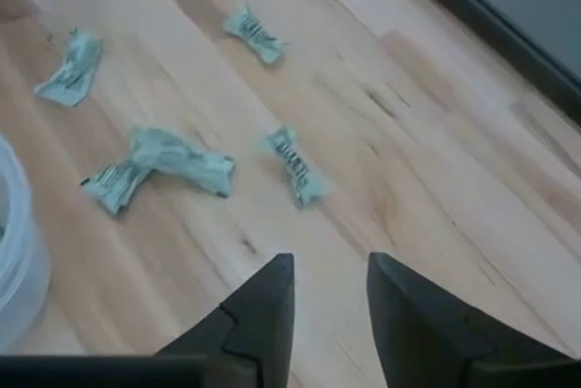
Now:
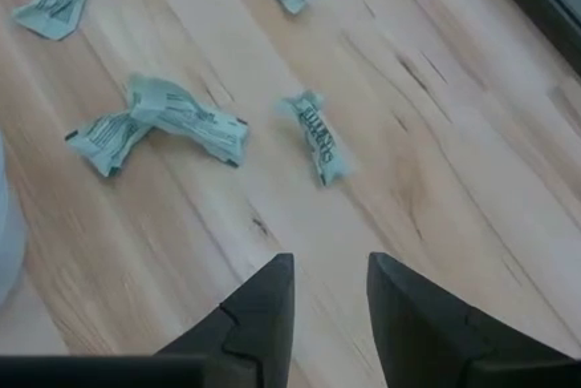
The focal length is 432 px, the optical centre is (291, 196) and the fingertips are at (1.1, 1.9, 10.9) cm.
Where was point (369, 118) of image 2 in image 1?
[342, 146]
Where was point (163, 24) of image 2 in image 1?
[159, 83]
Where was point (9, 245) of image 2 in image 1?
[37, 271]
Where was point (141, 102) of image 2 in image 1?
[141, 150]
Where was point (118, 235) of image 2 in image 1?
[127, 262]
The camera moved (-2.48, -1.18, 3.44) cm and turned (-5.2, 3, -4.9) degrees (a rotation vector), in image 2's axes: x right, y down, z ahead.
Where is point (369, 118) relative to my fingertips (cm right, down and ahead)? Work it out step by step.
In image 1: (342, 146)
Lens distortion: small
With the camera's turn undone = (342, 146) rotated by (5.2, -3, 4.9) degrees = (326, 110)
Shift in x = 326 - 369 = -43 px
Pixels from centre = 326 - 291 = 35 px
Depth = (focal length * move right - pixels from centre * move ahead) / shift = (432 * (-2.48) - 35 * 3.44) / (-43) = (-1071.36 - 120.4) / (-43) = -1191.76 / (-43) = 27.7 cm
Right of the camera = (x - centre x) * depth / focal length = (369 - 291) * 27.7 / 432 = 5.0 cm
Down from the camera = (y - centre y) * depth / focal length = (118 - 196) * 27.7 / 432 = -5.0 cm
Offset = (right, down, depth) - fingertips = (5.0, -5.0, 27.7) - (1.1, 1.9, 10.9) = (3.9, -6.9, 16.8) cm
Between the fingers? no
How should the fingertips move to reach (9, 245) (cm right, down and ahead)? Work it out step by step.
In image 1: (37, 271)
Lens distortion: small
With the camera's turn undone = (37, 271) rotated by (5.2, -3, 4.9) degrees = (4, 210)
Shift in y = 210 - 245 = -35 px
Pixels from centre = 210 - 196 = 14 px
Depth = (focal length * move down - pixels from centre * move ahead) / shift = (432 * (-1.18) - 14 * 3.44) / (-35) = (-509.76 - 48.16) / (-35) = -557.92 / (-35) = 15.9 cm
Right of the camera = (x - centre x) * depth / focal length = (9 - 291) * 15.9 / 432 = -10.4 cm
Down from the camera = (y - centre y) * depth / focal length = (245 - 196) * 15.9 / 432 = 1.8 cm
Offset = (right, down, depth) - fingertips = (-10.4, 1.8, 15.9) - (1.1, 1.9, 10.9) = (-11.5, -0.1, 5.0) cm
Between the fingers? no
